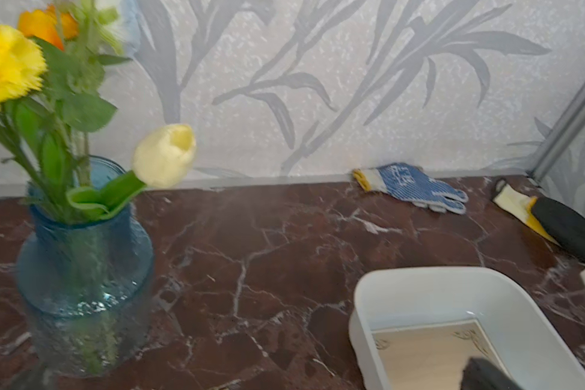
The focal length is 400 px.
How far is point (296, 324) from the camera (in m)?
0.503
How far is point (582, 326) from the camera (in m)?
0.594
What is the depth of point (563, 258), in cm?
69.5
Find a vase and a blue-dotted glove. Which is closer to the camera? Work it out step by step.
Vase: pixel (82, 265), depth ≈ 33.8 cm
Blue-dotted glove: pixel (398, 179), depth ≈ 73.8 cm
Compare the depths: 33.8 < 73.8
Closer to the camera: vase
